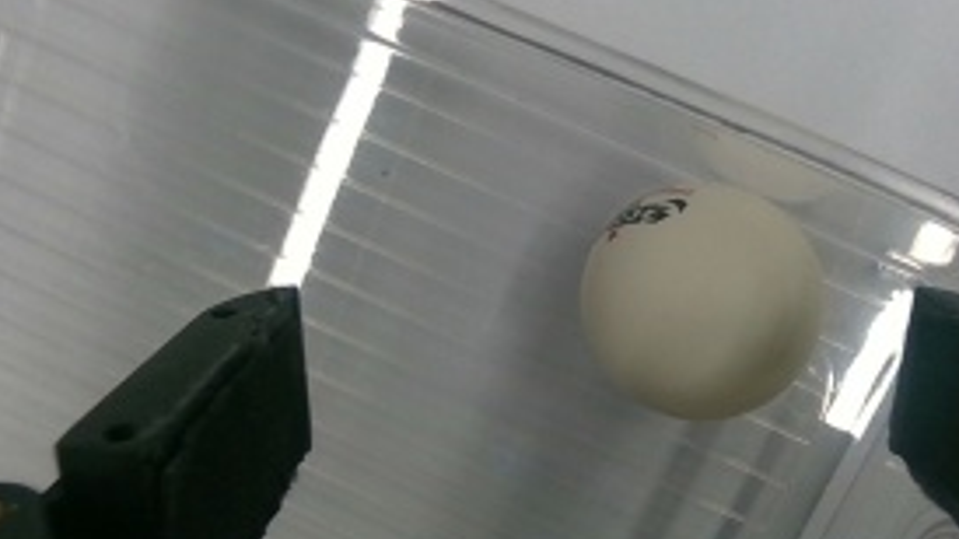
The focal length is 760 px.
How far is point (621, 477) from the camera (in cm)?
16.4
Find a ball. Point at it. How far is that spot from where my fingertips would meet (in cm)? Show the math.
Where the fingertips would meet: at (604, 323), depth ≈ 11.2 cm
Ball: at (701, 302), depth ≈ 11.5 cm
Ahead = object depth − fingertip depth = 11.5 − 11.2 = 0.3 cm
Right of the fingertips ≈ 1.5 cm
Down from the fingertips ≈ -0.3 cm
Straight-line distance = √(ahead² + right² + down²) = √(0.3² + 1.5² + (-0.3)²) = 1.6 cm
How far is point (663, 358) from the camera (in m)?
0.12
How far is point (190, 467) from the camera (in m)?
0.07
